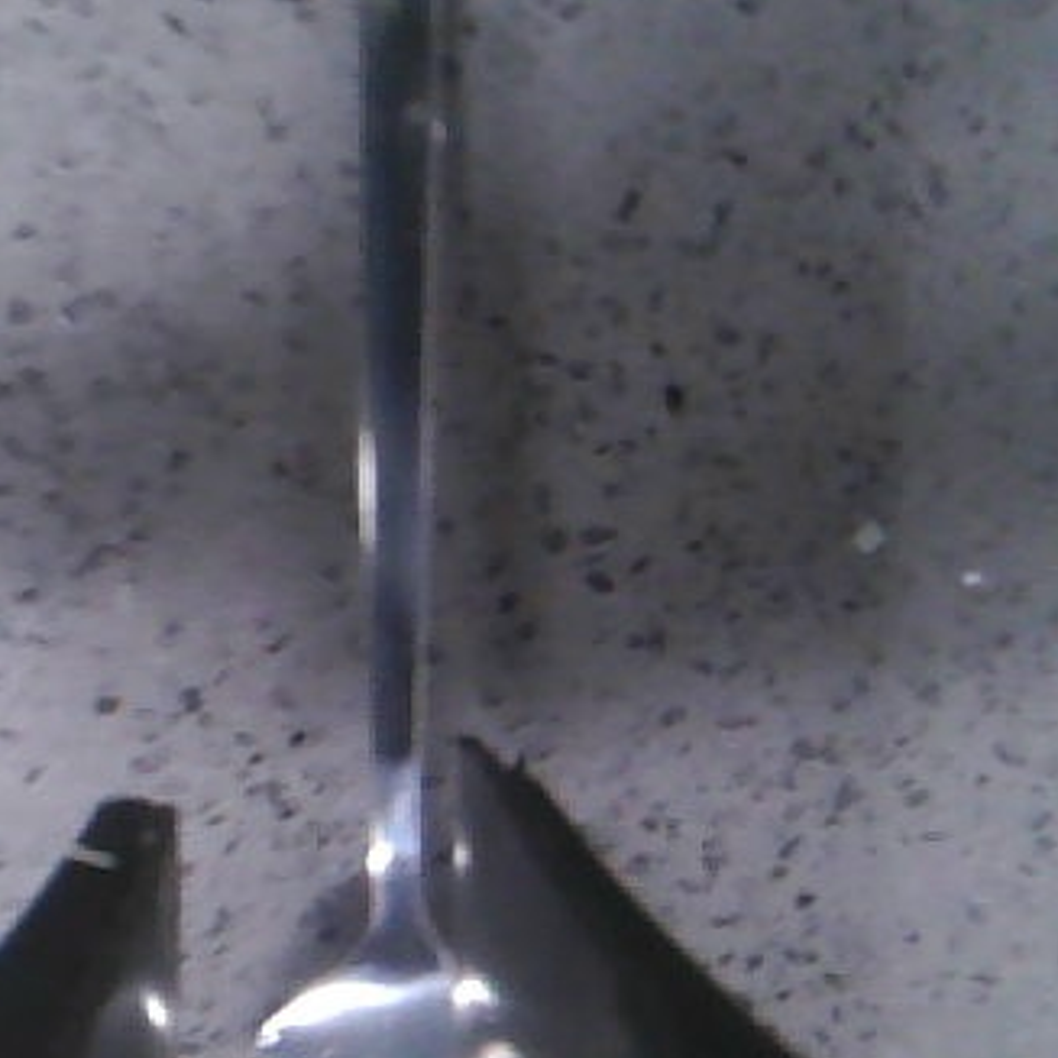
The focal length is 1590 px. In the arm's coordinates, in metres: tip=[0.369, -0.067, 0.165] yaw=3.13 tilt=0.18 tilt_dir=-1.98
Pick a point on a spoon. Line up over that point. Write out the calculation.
Spoon: pixel (396, 386)
Spot straight below the gripper: (297, 679)
Gap right in the image ≈ 0.011 m
Gap up in the image ≈ 0.031 m
Image right, in the arm's axes = (cos(yaw), sin(yaw)) = (cos(3.13), sin(3.13)) = (-1.000, 0.012)
Image up, in the arm's axes = (-sin(yaw), cos(yaw)) = (-0.012, -1.000)
Move = gap right * image right + gap up * image up = 0.011 * (-1.000, 0.012) + 0.031 * (-0.012, -1.000) = (-0.011, -0.031) m
Target = tip + move = (0.369, -0.067) + (-0.011, -0.031) = (0.358, -0.098) m
Distance to move = sqrt((-0.011)^2 + (-0.031)^2) = 0.033 m
Lined up to begin with (within 0.02 m)? 0.033 >= 0.02, so no
